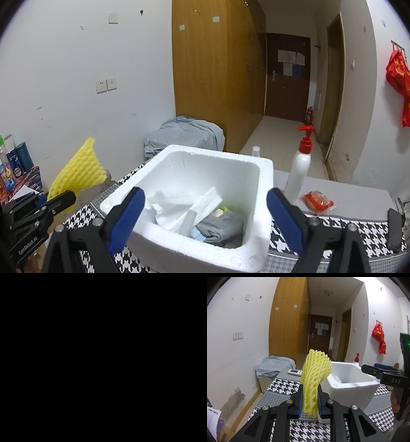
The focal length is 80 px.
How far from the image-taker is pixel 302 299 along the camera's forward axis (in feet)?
3.915

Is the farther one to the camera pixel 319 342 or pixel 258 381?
pixel 319 342

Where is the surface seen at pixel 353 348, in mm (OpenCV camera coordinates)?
(1087, -282, 1691)

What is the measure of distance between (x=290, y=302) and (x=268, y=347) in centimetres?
96.1

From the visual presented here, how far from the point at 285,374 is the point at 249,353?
31.88 inches

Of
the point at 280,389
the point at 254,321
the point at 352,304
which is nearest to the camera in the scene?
the point at 280,389

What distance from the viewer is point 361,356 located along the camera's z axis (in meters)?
1.316

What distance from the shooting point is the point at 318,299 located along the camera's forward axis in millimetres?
2596

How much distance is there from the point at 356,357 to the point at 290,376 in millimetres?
416

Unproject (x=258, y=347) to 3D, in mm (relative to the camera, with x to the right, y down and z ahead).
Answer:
(-813, -201, 1086)

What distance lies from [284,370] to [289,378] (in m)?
0.114

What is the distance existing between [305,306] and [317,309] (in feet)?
7.167

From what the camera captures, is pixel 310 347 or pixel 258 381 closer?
pixel 258 381

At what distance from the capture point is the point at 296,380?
17.41 inches

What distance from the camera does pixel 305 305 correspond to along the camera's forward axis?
1595mm

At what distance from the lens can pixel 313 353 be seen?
5.81 inches

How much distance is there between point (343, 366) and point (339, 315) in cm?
334.4

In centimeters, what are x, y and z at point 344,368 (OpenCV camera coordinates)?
(14.6, 3.4, 29.8)

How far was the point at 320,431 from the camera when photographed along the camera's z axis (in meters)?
0.166

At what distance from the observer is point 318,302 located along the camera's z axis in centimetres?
289.4

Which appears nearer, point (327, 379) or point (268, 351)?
point (327, 379)

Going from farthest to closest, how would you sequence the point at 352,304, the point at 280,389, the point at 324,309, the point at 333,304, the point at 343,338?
the point at 324,309, the point at 333,304, the point at 343,338, the point at 352,304, the point at 280,389

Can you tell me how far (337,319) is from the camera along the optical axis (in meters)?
2.986
